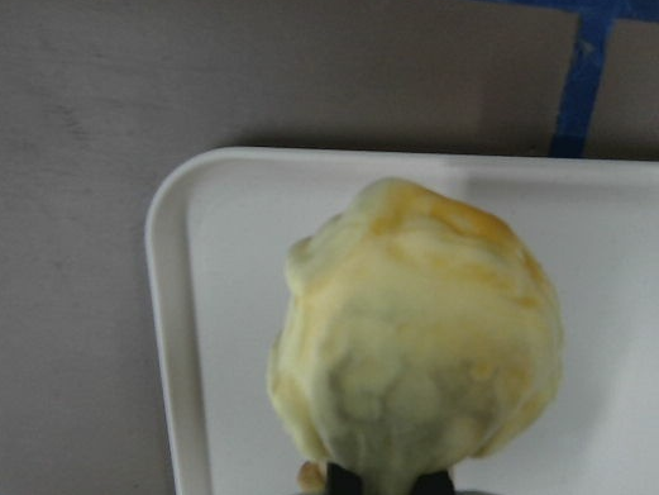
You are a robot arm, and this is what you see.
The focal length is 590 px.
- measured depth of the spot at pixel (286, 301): 21.4 centimetres.
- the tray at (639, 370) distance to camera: 20.5 centimetres.
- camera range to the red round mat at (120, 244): Can't see any red round mat.
